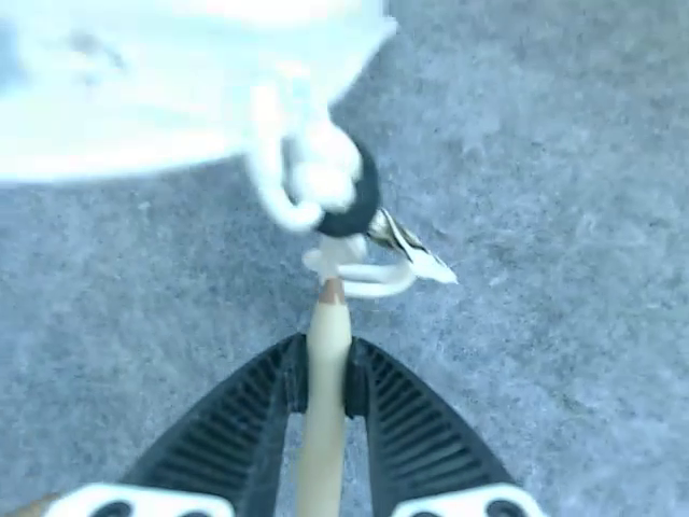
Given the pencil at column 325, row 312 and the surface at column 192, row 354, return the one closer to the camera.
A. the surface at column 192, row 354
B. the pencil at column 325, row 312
B
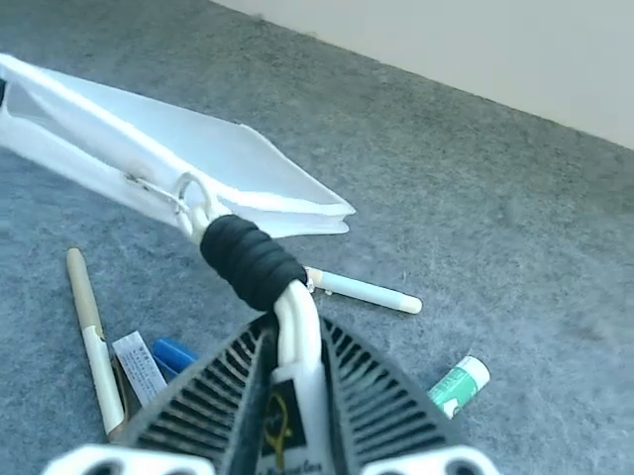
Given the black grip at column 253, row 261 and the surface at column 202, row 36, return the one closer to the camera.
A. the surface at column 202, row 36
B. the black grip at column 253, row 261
B
